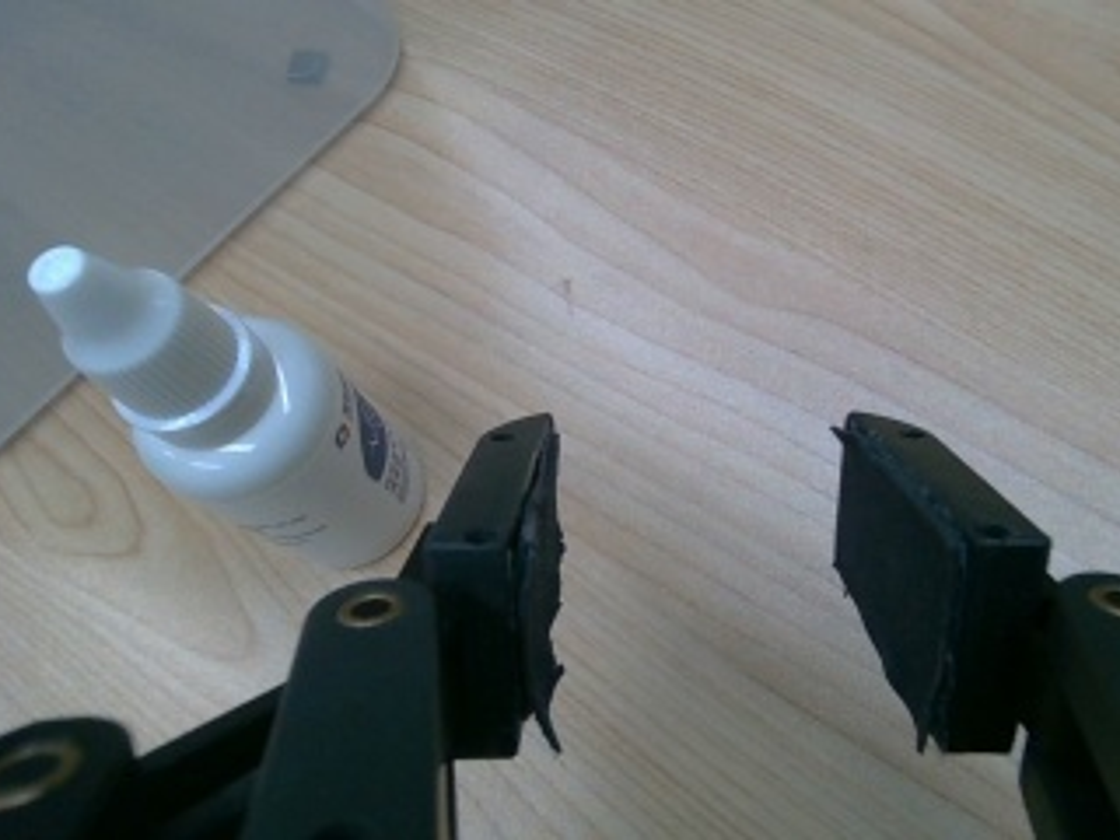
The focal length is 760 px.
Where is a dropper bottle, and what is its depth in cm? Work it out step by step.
Position in the image: (253, 428)
Opposite edges: (174, 488), (258, 319)
Apparent size = √((258 - 174)² + (488 - 319)²) = 189 px
True size ≈ 2.8 cm
Depth = focal length × true size / apparent size = 760 × 2.8 / 189 = 11.3 cm
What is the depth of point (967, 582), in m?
0.069
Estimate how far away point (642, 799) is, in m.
0.134
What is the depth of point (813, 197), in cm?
18.4
